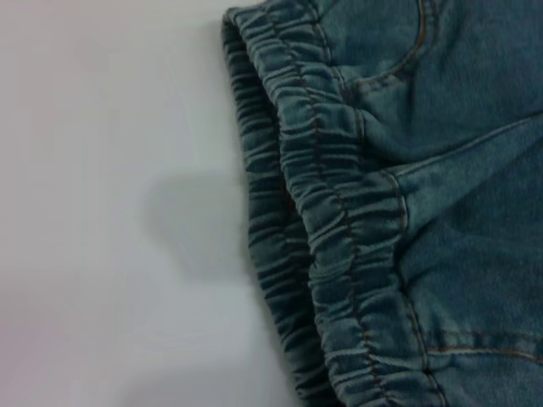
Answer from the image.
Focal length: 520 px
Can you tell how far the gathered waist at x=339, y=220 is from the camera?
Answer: 226 mm
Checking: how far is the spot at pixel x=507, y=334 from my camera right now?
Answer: 231 mm
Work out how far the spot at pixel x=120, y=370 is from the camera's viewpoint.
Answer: 217 mm
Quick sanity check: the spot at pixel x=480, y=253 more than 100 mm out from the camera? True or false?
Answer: true
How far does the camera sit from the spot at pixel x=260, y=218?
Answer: 242 mm
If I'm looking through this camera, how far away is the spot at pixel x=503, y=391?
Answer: 222 mm
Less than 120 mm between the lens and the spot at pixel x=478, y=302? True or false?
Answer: false
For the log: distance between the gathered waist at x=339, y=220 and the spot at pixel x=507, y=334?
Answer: 90 mm
